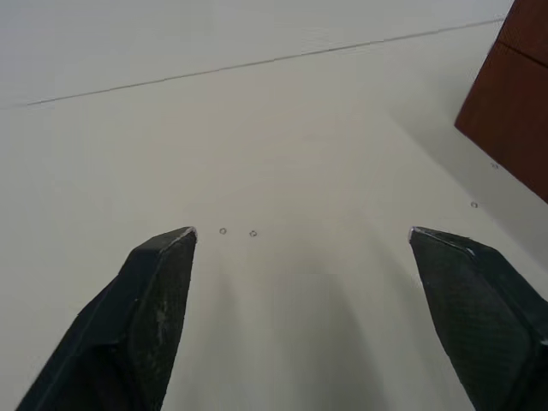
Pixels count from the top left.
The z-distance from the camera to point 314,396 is 109mm.
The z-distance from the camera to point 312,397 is 109mm.
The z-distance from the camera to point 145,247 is 75mm.
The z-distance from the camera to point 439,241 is 84mm.
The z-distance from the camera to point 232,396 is 107mm.
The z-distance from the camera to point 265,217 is 158mm.
